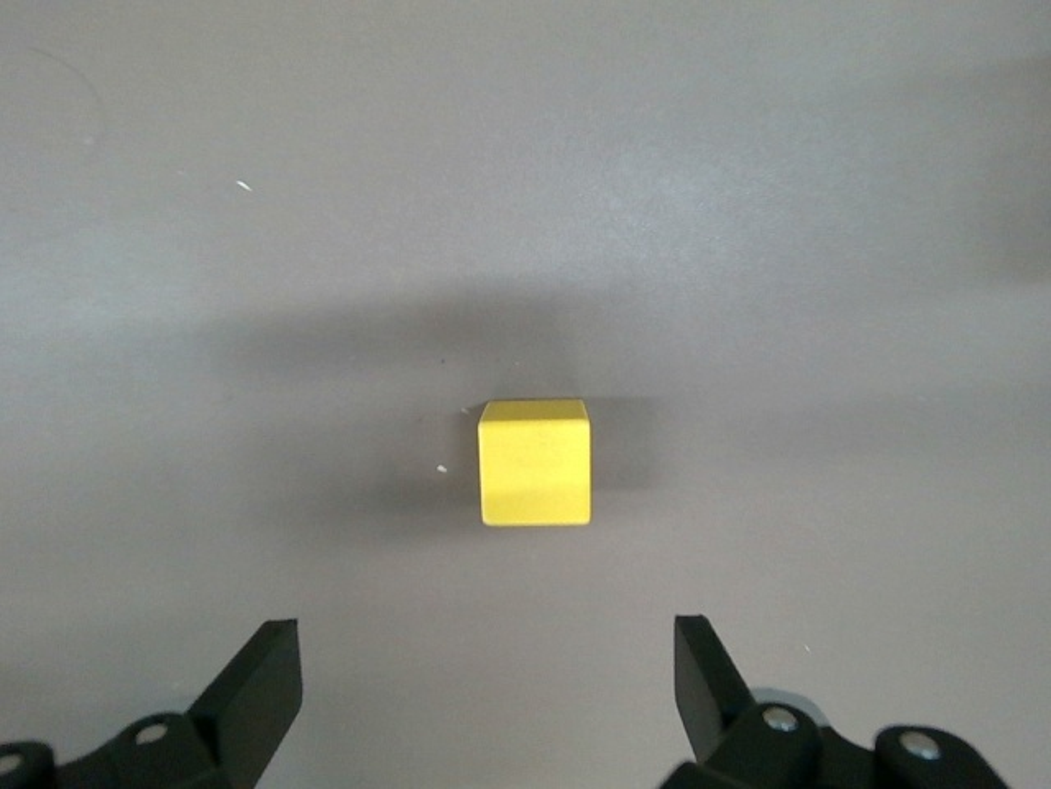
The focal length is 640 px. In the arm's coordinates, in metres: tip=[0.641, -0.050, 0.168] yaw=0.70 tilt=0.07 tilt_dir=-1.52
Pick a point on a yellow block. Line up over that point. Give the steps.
Yellow block: pixel (536, 462)
Where the gripper would land: (514, 481)
Offset right in the image ≈ 0.010 m
Offset up in the image ≈ 0.009 m
Image right, in the arm's axes = (cos(yaw), sin(yaw)) = (cos(0.70), sin(0.70)) = (0.765, 0.644)
Image up, in the arm's axes = (-sin(yaw), cos(yaw)) = (-0.644, 0.765)
Move = offset right * image right + offset up * image up = 0.010 * (0.765, 0.644) + 0.009 * (-0.644, 0.765) = (0.002, 0.013) m
Goal = tip + move = (0.641, -0.050) + (0.002, 0.013) = (0.643, -0.037) m
Length of the move = sqrt(0.002^2 + 0.013^2) = 0.013 m
Already lined up (within 0.02 m)? 0.013 < 0.02, so yes
